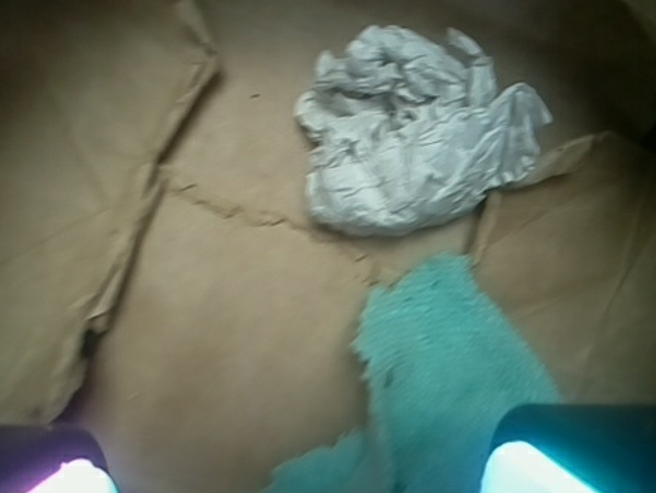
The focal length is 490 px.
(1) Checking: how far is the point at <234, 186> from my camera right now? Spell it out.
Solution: One hundred sixty-two millimetres.
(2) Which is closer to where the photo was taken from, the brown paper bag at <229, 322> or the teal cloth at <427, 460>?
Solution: The teal cloth.
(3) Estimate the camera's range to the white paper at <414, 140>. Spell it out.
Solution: One hundred thirty-two millimetres.
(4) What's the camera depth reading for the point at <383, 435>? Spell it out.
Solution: One hundred thirty-four millimetres.
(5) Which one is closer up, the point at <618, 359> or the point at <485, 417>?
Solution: The point at <485, 417>.
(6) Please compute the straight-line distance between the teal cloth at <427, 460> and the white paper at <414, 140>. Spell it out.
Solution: Eighty-six millimetres.
